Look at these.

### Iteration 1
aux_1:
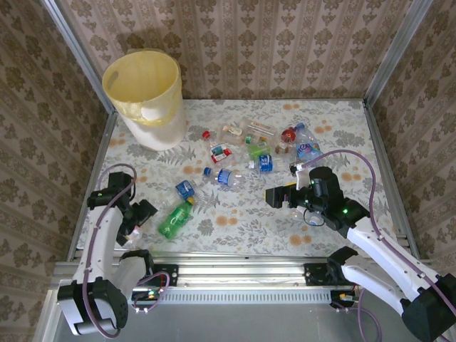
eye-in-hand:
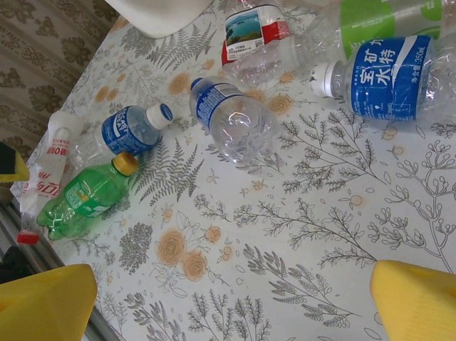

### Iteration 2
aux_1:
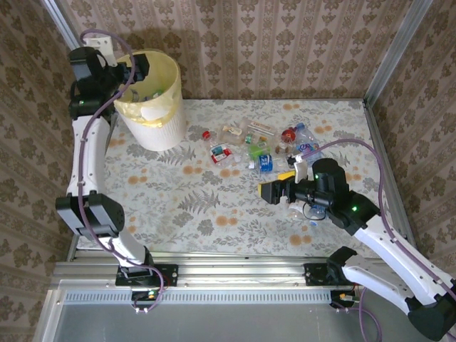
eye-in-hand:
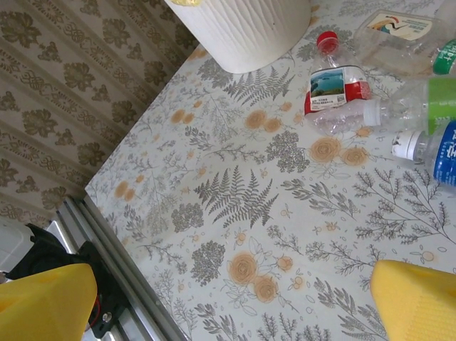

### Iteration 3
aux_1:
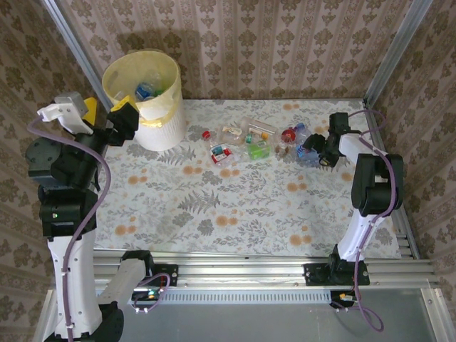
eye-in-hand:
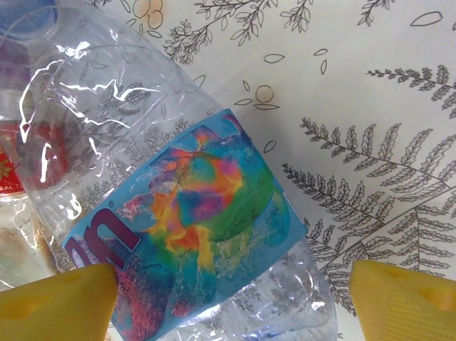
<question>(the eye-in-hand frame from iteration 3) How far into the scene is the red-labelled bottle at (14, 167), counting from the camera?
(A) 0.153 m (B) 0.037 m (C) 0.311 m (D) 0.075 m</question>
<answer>(A)</answer>
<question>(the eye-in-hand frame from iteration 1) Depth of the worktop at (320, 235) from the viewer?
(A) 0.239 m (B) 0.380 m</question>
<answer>(A)</answer>
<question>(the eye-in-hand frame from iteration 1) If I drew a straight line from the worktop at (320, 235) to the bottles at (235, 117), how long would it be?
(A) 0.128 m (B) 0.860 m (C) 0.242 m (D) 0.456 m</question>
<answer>(A)</answer>
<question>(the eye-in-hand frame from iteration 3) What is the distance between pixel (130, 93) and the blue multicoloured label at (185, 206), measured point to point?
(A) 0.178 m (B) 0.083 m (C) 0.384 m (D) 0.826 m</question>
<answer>(B)</answer>
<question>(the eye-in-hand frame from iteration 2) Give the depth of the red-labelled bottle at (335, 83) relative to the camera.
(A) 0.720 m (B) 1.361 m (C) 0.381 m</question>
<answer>(C)</answer>
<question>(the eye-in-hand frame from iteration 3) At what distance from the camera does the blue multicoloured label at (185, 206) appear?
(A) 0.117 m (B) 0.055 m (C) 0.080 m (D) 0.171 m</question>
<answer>(C)</answer>
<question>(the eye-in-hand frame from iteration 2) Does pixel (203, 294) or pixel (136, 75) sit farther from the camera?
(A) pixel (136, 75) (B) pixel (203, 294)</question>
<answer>(A)</answer>
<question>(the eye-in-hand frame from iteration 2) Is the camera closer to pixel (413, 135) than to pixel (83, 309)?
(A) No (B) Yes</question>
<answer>(A)</answer>
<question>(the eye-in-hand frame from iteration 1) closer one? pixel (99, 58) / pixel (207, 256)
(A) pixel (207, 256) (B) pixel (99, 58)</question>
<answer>(A)</answer>
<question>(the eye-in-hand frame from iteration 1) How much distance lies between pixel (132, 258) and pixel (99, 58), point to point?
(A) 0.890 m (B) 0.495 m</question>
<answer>(B)</answer>
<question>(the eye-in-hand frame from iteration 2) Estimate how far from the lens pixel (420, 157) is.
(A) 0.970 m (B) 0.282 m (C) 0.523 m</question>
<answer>(B)</answer>
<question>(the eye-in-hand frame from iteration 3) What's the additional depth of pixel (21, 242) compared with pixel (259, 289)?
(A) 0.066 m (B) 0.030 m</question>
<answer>(A)</answer>
